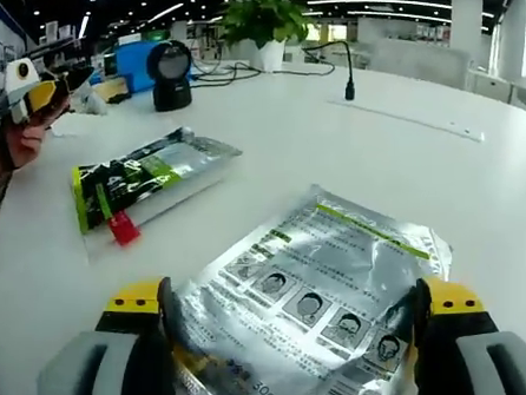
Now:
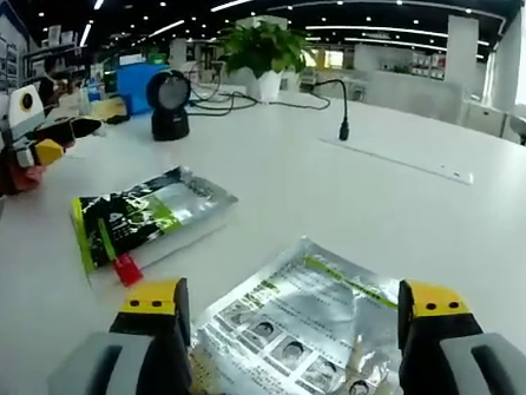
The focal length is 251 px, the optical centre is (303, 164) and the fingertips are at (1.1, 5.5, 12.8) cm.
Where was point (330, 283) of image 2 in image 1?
[346, 228]
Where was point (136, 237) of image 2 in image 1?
[133, 195]
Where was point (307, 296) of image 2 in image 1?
[321, 243]
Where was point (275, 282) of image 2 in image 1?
[285, 230]
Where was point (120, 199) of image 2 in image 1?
[119, 164]
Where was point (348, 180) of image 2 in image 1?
[357, 135]
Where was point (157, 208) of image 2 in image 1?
[156, 166]
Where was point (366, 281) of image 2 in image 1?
[384, 226]
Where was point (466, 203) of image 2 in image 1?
[477, 159]
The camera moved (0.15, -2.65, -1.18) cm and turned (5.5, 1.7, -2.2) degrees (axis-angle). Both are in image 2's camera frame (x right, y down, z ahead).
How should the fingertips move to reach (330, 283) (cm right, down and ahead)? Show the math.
Same point in image 1: (346, 228)
Lens distortion: too large to triangulate
Estimated depth: about 15.8 cm
Right of the camera: about 1.9 cm
Down from the camera: about 8.2 cm
From the fingertips = (right, down, depth) - fingertips = (1.9, 8.2, 15.8) - (1.1, 5.5, 12.8) = (0.8, 2.7, 3.0) cm
Between the fingers? no
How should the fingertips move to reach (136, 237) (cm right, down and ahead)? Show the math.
Same point in image 1: (133, 195)
Lens distortion: too large to triangulate
Estimated depth: about 16.3 cm
Right of the camera: about -13.5 cm
Down from the camera: about 5.9 cm
From the fingertips = (right, down, depth) - fingertips = (-13.5, 5.9, 16.3) - (1.1, 5.5, 12.8) = (-14.6, 0.4, 3.5) cm
Between the fingers? no
